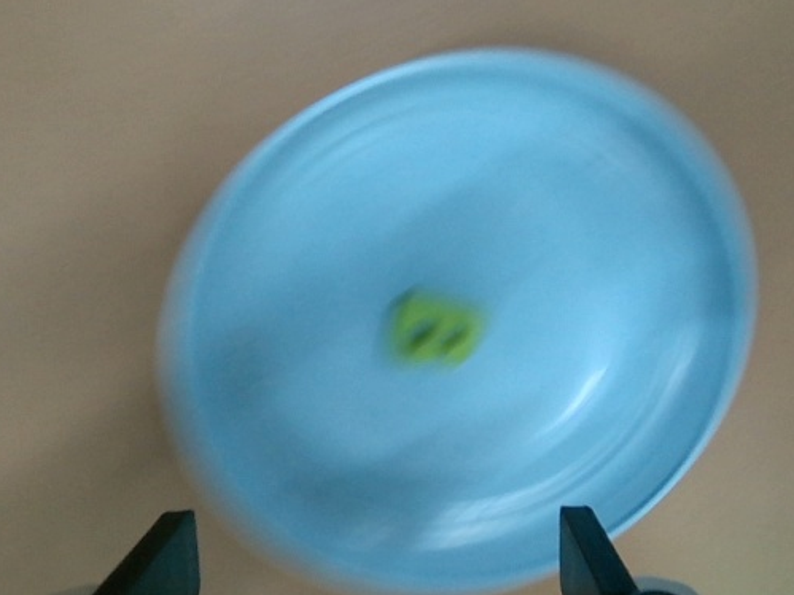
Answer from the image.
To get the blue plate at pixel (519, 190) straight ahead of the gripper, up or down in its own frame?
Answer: The gripper should go up.
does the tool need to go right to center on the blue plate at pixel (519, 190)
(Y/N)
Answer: Y.
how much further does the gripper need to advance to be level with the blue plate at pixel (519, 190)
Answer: That'd be 0.059 metres.
